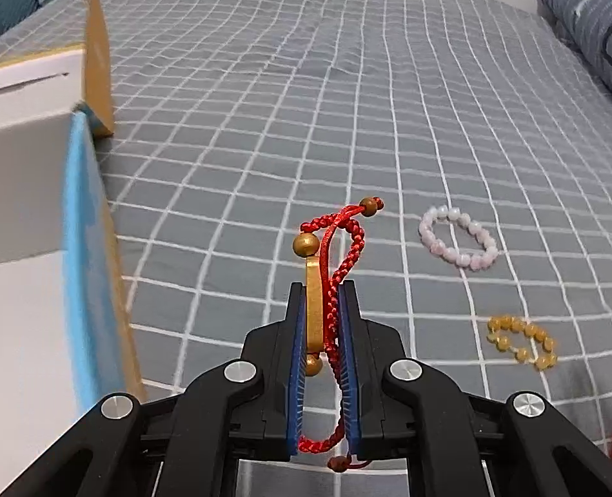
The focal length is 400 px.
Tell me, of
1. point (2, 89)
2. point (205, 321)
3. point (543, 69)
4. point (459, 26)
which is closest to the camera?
point (205, 321)

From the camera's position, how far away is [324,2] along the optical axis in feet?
2.634

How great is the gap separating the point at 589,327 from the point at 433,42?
2.207 ft

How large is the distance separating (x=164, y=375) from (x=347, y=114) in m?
0.382

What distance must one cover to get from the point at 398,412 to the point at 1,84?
52.0 cm

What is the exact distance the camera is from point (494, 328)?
0.264 meters

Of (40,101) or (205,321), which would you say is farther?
(40,101)

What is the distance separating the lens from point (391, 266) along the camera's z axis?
0.998ft

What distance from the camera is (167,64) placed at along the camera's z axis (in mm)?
561

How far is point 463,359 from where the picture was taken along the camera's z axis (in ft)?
0.820

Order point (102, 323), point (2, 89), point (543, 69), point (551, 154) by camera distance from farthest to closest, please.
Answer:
point (543, 69), point (551, 154), point (2, 89), point (102, 323)

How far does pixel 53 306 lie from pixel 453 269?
1.017 feet

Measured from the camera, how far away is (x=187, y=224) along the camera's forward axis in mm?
317

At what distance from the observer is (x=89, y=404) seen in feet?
0.355

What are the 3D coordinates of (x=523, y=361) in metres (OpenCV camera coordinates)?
(0.155, 0.086, 0.249)

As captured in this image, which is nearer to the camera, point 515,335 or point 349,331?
point 349,331

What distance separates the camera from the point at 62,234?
270mm

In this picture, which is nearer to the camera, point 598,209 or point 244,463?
point 244,463

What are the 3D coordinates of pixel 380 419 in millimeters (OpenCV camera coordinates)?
(13, 32, 68)

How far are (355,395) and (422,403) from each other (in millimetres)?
14

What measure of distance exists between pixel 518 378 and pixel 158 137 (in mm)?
411

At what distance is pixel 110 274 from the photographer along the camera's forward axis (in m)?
0.221

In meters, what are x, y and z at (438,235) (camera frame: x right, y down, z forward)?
(0.117, -0.010, 0.336)
